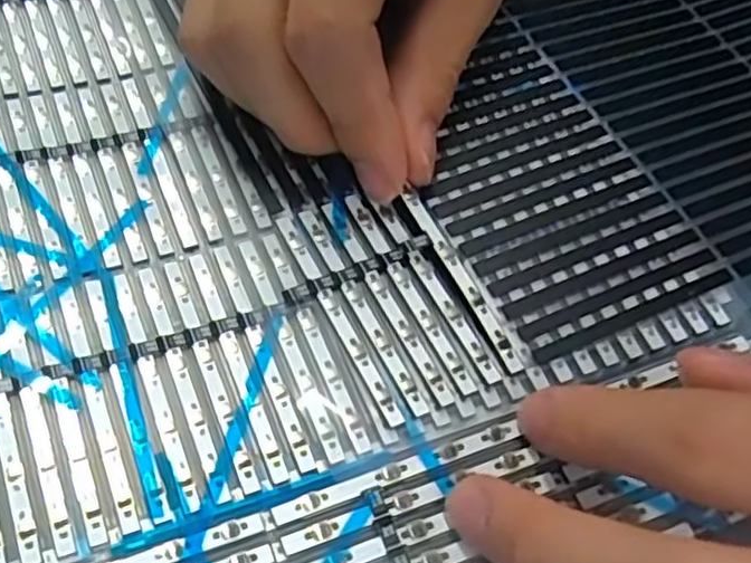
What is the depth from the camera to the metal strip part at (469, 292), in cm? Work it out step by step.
Opposite edges: (411, 193), (524, 371)
Actual size parallel to the image plane ≈ 5.2 cm
Size in the image = sqrt((524 - 411)^2 + (371 - 193)^2) = 211 px
Focal length ≈ 760 px
Depth = focal length * actual size / size in the image = 760 * 5.2 / 211 = 18.7 cm
